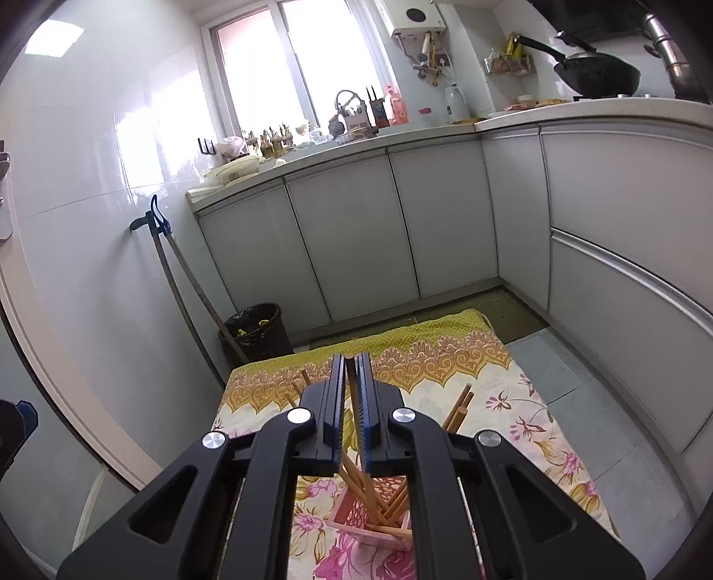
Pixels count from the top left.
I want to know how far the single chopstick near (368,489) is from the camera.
23.4 cm

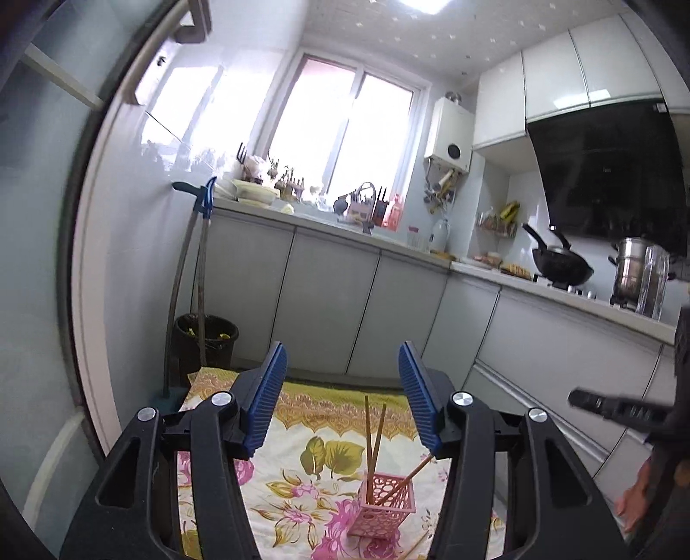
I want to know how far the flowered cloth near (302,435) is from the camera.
48.7 cm

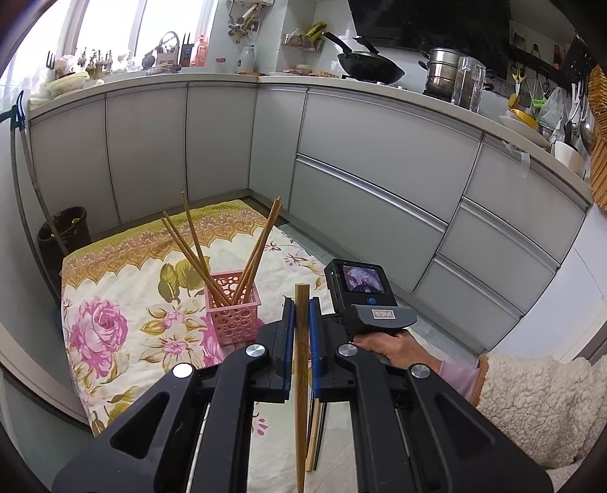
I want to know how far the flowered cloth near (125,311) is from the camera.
33.8 cm

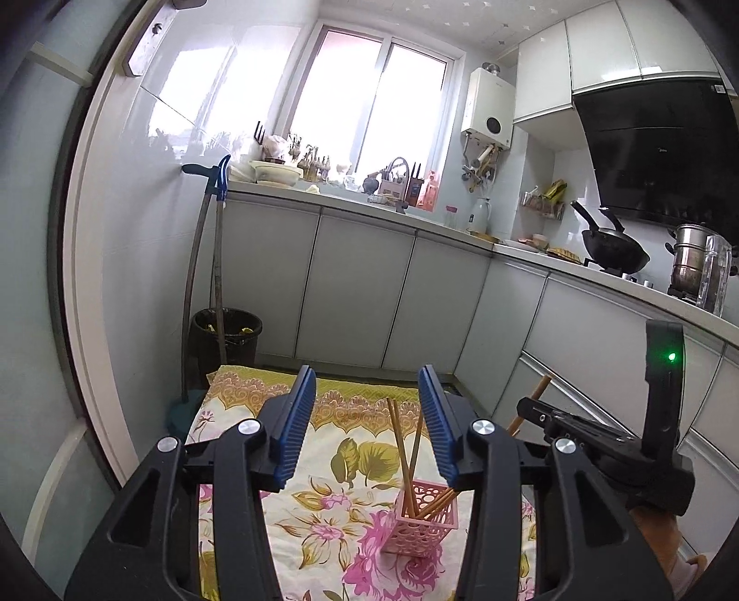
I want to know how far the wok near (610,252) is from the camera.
77.6 cm

